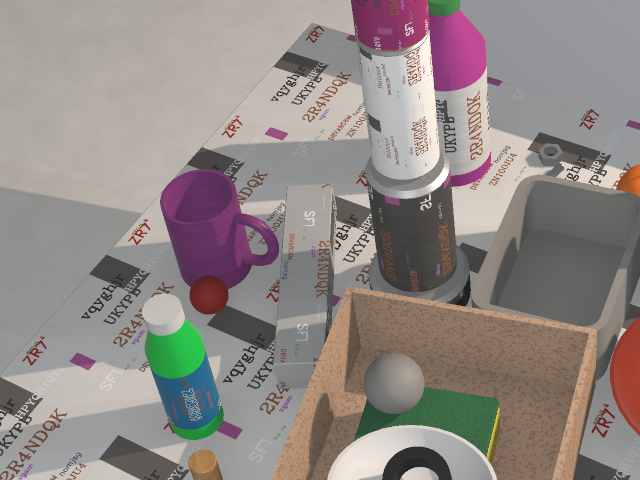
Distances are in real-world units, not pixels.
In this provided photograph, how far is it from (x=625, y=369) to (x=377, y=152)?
25.9cm

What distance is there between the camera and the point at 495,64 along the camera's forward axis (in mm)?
1677

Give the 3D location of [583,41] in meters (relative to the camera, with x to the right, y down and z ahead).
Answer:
(0.291, -0.220, 1.575)

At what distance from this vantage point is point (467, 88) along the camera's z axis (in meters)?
1.22

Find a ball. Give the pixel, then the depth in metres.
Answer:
(393, 383), 1.061 metres

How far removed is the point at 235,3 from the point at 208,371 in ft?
5.00

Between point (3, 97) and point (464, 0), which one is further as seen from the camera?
point (3, 97)

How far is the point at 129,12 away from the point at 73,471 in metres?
1.54

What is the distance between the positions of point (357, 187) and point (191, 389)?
11.89 inches

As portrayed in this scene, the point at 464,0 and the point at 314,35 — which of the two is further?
the point at 464,0

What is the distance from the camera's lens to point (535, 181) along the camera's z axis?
120.7cm

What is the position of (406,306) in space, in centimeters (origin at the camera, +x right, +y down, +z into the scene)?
(6.9, 5.3, 112.9)

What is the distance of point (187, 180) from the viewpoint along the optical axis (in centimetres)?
123.6

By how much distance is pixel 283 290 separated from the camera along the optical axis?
3.938 ft

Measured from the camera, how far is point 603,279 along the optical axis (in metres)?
1.21

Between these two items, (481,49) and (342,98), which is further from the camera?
(342,98)

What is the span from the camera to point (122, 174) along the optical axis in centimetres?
228.5

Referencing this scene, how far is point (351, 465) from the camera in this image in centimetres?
104.8
